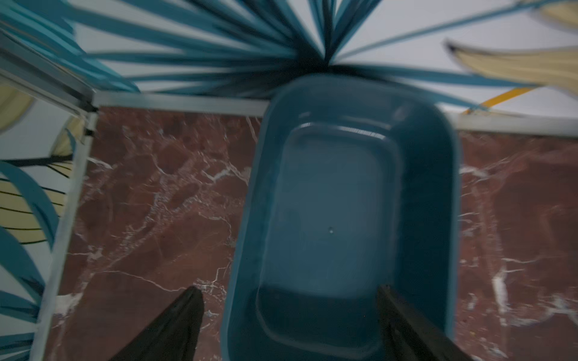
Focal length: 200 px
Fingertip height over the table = 0.126 m.
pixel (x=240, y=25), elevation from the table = 0.086 m.
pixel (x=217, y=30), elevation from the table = 0.081 m.
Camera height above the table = 0.228 m.
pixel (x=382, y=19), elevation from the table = 0.098 m.
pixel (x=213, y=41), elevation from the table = 0.069 m.
